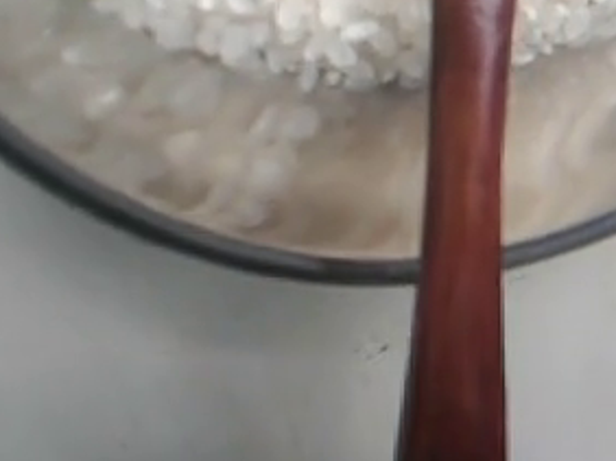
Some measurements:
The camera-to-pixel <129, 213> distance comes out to 10.5 centimeters.
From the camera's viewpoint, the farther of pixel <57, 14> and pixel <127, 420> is pixel <127, 420>.
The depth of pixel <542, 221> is 13.1 centimeters.
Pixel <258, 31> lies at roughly 13.0 centimeters from the camera.
